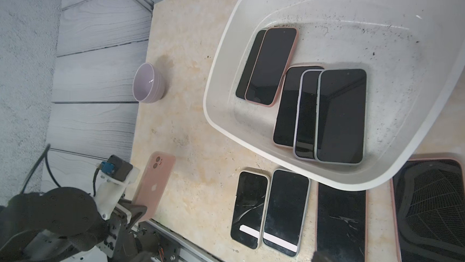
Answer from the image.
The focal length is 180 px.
The lateral correction needed for the pink phone at (155,186) is to the left.
The fingertips would come level with the pink phone at (155,186) after a forward move of 24.2 cm.
